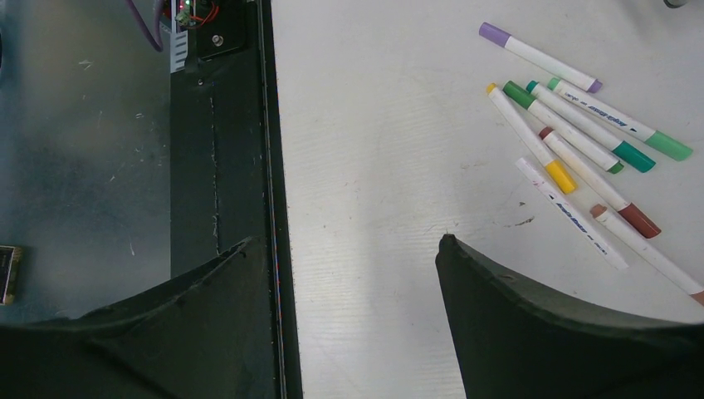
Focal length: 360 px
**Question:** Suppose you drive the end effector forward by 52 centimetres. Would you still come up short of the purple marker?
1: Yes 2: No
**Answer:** 2

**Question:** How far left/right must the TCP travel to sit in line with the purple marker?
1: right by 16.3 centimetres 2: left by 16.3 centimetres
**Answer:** 1

